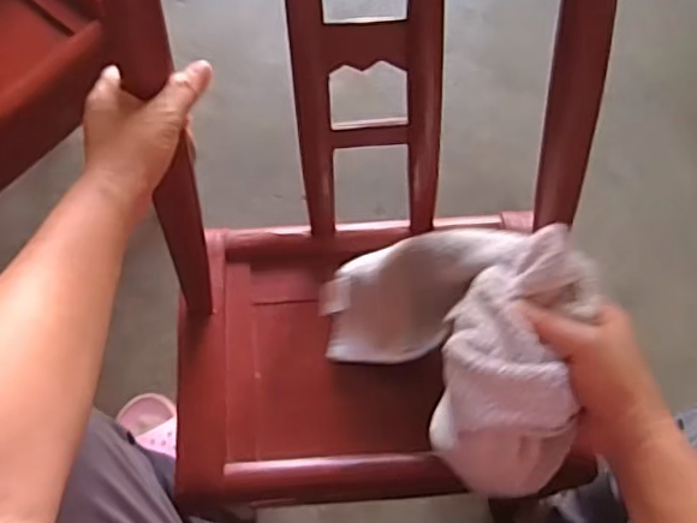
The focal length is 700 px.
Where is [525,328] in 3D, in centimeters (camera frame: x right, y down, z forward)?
(11.5, 4.4, 45.1)

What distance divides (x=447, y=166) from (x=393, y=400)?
492 mm

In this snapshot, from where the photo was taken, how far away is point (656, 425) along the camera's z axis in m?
0.425

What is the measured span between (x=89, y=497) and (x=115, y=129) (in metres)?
0.238

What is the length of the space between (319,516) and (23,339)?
2.086 feet

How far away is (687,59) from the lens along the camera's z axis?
41.00 inches

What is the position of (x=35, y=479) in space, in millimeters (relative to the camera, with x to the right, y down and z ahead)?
(-133, 92, 295)

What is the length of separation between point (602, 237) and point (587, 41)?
1.842ft

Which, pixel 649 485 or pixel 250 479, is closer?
pixel 649 485

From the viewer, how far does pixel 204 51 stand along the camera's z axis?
113.5 centimetres

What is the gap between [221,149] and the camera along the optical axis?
3.456ft

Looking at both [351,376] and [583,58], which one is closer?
[583,58]

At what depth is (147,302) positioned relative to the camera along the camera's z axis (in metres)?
1.022

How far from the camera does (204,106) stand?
109.9cm

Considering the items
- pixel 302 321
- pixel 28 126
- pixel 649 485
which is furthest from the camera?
pixel 28 126

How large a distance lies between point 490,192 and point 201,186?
0.421m

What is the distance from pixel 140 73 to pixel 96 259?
145 mm

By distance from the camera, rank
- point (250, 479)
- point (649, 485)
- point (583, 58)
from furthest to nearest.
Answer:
1. point (250, 479)
2. point (583, 58)
3. point (649, 485)

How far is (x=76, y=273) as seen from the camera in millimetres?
364

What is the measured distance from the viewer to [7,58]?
32.23 inches

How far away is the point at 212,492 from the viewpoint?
1.945 feet

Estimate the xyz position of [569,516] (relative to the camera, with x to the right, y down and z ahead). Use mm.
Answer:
(213, 246, 671)

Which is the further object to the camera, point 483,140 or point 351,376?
point 483,140
